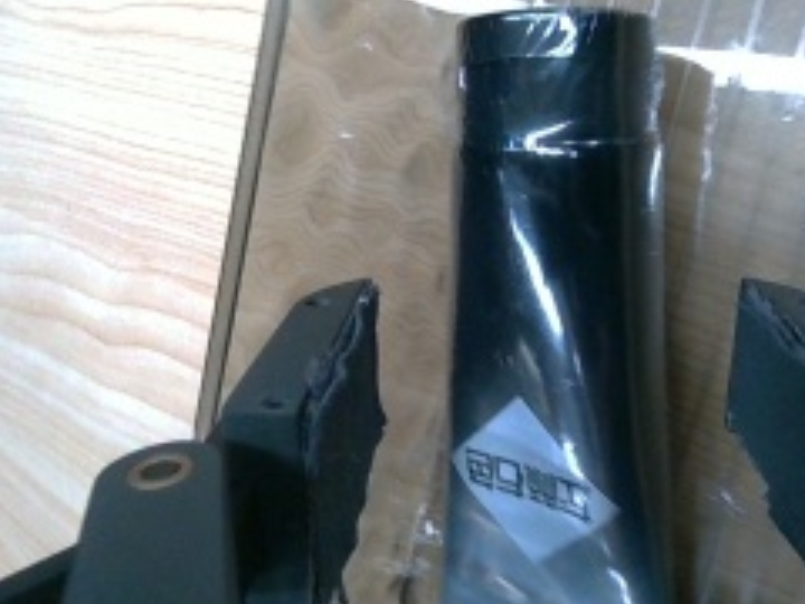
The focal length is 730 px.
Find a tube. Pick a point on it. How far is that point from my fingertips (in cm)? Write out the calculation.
Where the fingertips would meet: at (549, 333), depth ≈ 11.2 cm
Tube: at (555, 377), depth ≈ 13.1 cm
Forward = object depth - fingertip depth = 13.1 - 11.2 = 1.9 cm
Right of the fingertips ≈ 0.3 cm
Down from the fingertips ≈ 0.9 cm
Total distance = √(forward² + right² + down²) = √(1.9² + 0.3² + 0.9²) = 2.1 cm
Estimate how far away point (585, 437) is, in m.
0.125
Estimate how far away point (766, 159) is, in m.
0.143
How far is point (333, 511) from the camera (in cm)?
7.9
